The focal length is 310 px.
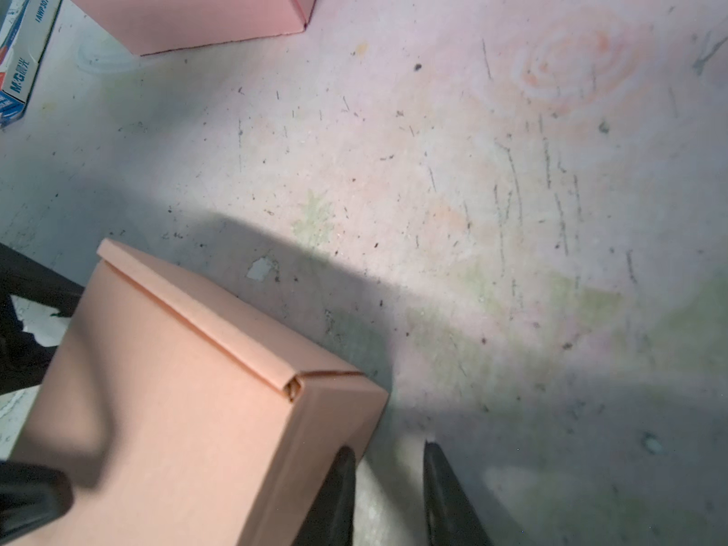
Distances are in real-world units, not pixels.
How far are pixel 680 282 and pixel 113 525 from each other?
168mm

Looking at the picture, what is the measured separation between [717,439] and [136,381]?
6.14 inches

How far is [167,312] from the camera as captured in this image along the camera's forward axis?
0.308ft

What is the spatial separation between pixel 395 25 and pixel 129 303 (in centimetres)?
14.9

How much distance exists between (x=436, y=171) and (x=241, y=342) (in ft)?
0.29

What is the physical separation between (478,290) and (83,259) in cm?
23.9

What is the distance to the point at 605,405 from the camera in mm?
80

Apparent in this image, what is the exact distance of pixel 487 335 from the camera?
0.10 m

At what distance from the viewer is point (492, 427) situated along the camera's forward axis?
0.295ft

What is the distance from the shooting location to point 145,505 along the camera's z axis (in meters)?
0.08

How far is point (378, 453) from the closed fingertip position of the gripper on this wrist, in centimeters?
1.1

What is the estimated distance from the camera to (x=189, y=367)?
3.39 inches

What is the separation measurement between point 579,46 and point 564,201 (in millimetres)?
54

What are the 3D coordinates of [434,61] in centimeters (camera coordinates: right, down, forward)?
(3.0, -8.2, 12.9)

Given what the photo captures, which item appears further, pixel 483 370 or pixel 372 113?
pixel 372 113

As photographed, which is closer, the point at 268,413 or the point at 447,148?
the point at 268,413

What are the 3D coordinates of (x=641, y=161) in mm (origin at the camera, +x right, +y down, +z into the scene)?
(85, -32, 89)

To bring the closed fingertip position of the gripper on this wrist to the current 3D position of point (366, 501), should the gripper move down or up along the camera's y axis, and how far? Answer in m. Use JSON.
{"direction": "down", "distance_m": 0.017}

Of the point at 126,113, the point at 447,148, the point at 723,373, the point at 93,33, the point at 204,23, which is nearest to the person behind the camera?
the point at 723,373

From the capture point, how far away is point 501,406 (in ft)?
0.30

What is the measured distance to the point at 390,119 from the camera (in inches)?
5.19

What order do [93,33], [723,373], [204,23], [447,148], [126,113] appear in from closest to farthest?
[723,373]
[447,148]
[204,23]
[126,113]
[93,33]

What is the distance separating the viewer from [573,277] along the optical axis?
9.0cm

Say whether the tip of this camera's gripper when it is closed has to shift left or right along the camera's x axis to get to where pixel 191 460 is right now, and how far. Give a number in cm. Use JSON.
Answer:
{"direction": "left", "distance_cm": 4.9}

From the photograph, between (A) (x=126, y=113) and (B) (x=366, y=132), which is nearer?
(B) (x=366, y=132)

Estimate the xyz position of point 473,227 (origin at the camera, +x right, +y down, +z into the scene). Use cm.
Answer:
(3.9, -1.5, 10.6)

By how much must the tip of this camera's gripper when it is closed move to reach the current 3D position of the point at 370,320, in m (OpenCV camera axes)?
(-0.002, -0.037, 0.023)
